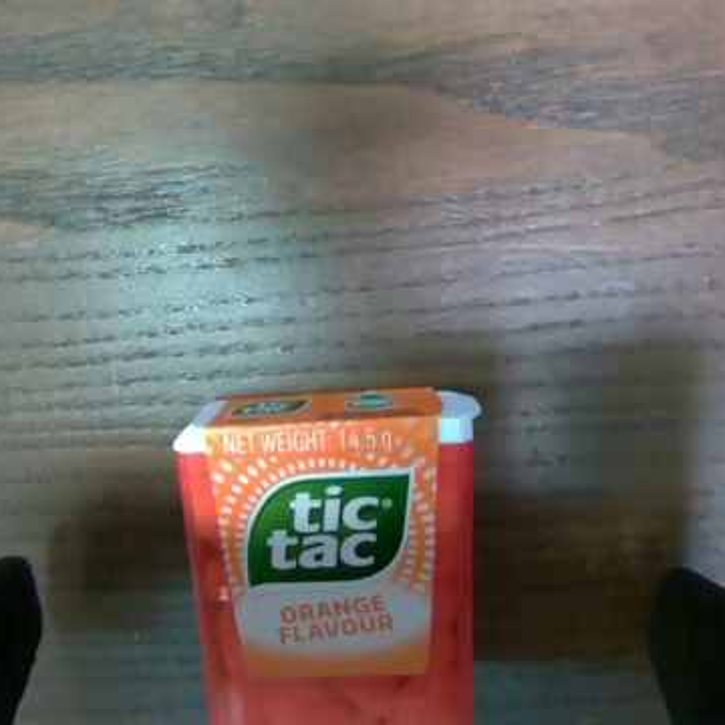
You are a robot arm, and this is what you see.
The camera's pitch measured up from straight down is 10°.
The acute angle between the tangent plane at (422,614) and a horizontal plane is 9°.
